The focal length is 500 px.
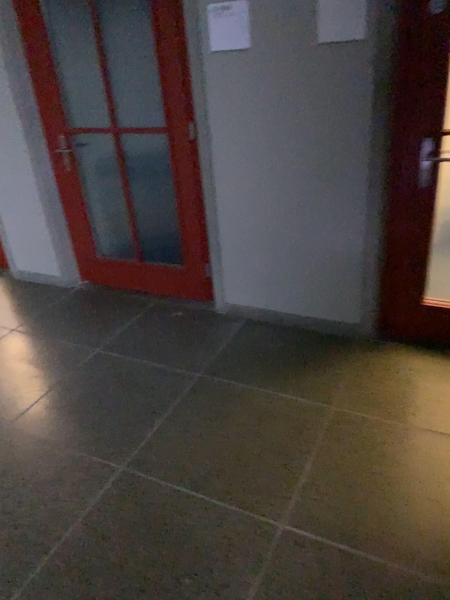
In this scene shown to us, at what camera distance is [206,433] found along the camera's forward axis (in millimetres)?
2268

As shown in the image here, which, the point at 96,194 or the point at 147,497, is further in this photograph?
the point at 96,194

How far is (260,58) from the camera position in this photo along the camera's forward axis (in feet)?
7.86

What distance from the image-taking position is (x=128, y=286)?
358 centimetres

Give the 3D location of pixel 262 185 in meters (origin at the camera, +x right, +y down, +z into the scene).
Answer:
(0.21, -0.59, 2.70)

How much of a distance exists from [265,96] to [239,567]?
206cm

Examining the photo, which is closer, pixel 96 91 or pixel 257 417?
pixel 257 417

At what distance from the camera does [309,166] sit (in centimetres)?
254

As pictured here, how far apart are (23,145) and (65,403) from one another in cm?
182

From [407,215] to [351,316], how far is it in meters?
0.66

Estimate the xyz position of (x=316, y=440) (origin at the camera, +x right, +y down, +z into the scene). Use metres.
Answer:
(0.40, 0.64, 2.17)

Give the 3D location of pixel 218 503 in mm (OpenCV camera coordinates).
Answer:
(-23, 809, 1921)

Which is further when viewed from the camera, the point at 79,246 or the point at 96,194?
the point at 96,194

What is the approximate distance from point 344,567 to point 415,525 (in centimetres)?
31

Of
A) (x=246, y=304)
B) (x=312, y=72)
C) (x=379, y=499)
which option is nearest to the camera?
(x=379, y=499)

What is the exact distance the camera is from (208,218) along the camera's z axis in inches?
115

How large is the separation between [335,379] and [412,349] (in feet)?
1.68

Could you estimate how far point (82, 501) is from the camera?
1.99m

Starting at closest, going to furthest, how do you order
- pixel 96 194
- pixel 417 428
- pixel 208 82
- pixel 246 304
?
1. pixel 417 428
2. pixel 208 82
3. pixel 246 304
4. pixel 96 194

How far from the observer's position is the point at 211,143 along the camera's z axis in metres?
2.72

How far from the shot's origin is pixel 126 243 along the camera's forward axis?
3955 mm

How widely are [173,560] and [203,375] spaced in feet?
3.42

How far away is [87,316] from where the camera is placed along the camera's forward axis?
3.32m
